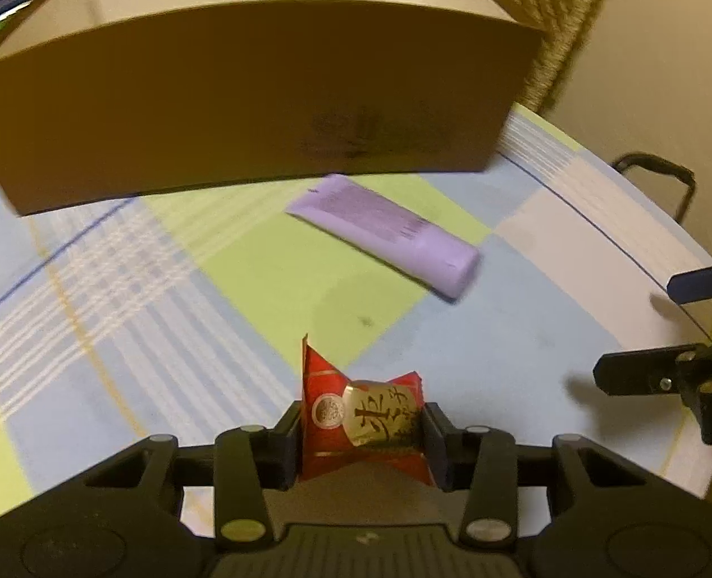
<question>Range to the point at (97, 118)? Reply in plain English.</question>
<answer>Measured from the camera, the point at (97, 118) is 18.4 cm away.</answer>
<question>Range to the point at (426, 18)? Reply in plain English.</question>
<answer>Measured from the camera, the point at (426, 18) is 17.2 cm away.</answer>
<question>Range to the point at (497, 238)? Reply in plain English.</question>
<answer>Measured from the camera, the point at (497, 238) is 24.8 cm away.</answer>
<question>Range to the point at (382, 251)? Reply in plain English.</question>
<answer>Measured from the camera, the point at (382, 251) is 21.3 cm away.</answer>
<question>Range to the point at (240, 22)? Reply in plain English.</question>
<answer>Measured from the camera, the point at (240, 22) is 16.1 cm away.</answer>
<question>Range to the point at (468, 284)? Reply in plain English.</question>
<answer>Measured from the camera, the point at (468, 284) is 22.7 cm away.</answer>
